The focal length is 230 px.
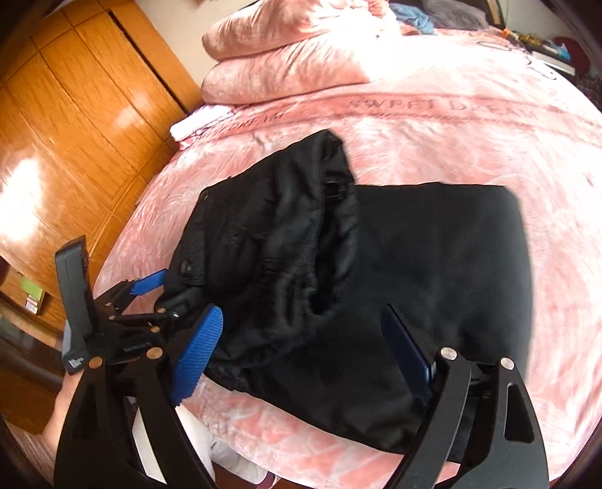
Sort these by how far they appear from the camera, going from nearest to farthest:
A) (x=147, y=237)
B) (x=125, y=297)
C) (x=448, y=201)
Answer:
(x=448, y=201)
(x=125, y=297)
(x=147, y=237)

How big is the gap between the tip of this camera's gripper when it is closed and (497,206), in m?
0.17

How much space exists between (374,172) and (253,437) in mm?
335

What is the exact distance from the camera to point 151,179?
153.5 centimetres

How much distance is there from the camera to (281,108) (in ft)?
1.76

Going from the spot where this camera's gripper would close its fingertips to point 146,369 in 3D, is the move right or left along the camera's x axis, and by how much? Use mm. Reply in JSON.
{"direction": "left", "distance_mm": 55}

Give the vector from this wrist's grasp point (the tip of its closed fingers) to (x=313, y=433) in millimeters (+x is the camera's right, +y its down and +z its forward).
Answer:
(8, 122, 19)

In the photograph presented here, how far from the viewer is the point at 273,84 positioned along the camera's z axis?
538mm

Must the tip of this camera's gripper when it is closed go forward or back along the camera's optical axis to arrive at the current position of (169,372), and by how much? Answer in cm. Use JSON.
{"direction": "back", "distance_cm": 6.5}

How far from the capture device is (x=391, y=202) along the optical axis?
174mm

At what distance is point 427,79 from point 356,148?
341 millimetres

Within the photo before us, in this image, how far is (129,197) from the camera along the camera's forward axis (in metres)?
1.39

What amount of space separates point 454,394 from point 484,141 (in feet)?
1.15

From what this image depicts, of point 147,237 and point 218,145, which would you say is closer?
point 147,237

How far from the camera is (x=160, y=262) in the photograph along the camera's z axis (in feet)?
1.25

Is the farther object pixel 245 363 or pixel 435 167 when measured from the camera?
pixel 435 167

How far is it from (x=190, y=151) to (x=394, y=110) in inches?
24.83

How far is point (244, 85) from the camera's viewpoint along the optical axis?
0.58 m

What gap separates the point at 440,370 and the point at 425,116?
39.4cm

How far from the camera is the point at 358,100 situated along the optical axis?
0.42 metres

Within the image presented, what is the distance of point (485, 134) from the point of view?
0.24 meters

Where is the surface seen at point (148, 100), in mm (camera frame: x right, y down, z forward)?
(-1340, -1275, 1367)

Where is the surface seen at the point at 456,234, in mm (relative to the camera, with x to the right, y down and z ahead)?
(114, -9, 143)

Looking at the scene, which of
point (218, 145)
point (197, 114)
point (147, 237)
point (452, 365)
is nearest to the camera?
point (452, 365)

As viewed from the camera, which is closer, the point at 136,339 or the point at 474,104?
the point at 136,339

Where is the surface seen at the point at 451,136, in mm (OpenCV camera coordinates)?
(222, -165, 262)

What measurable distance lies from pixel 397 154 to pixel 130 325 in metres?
0.37
